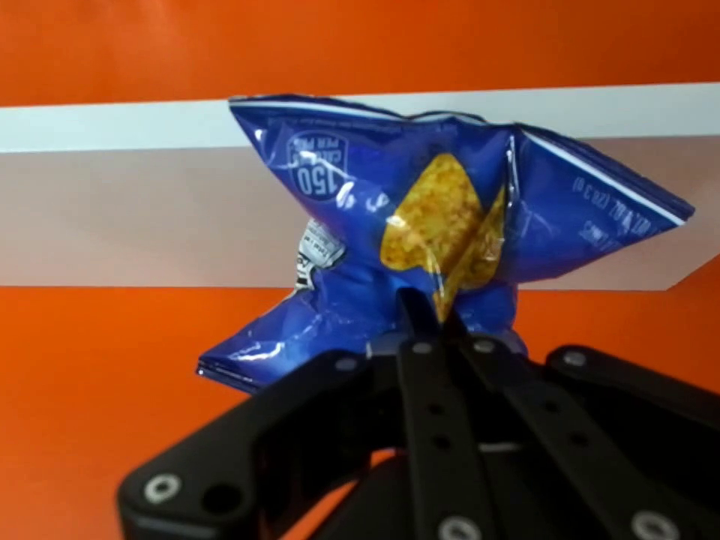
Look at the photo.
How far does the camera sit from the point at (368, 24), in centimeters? The point at (368, 24) sits about 55.2 cm away.
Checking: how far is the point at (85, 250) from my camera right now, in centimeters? 35.8 cm, roughly.
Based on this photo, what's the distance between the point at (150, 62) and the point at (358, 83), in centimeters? That's roughly 21.8 cm.
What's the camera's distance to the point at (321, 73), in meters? 0.535 m, roughly.
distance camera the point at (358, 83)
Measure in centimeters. Depth: 52.8 cm.
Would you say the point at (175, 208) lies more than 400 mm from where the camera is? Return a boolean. false
